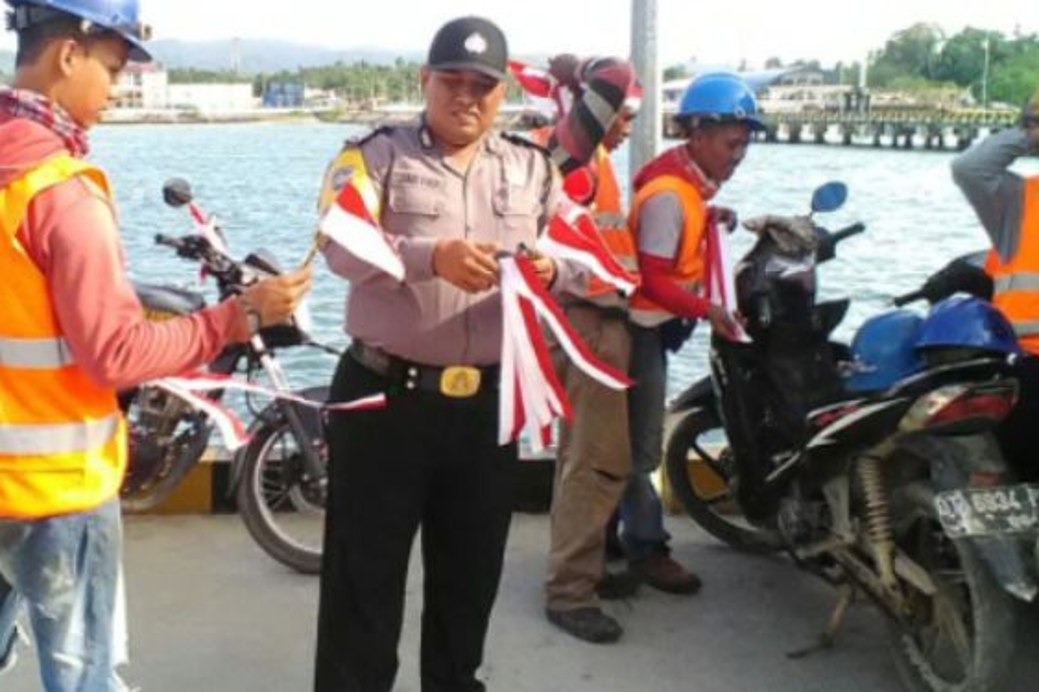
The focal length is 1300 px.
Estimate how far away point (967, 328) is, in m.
3.490
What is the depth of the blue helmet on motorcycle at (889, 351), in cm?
374.6
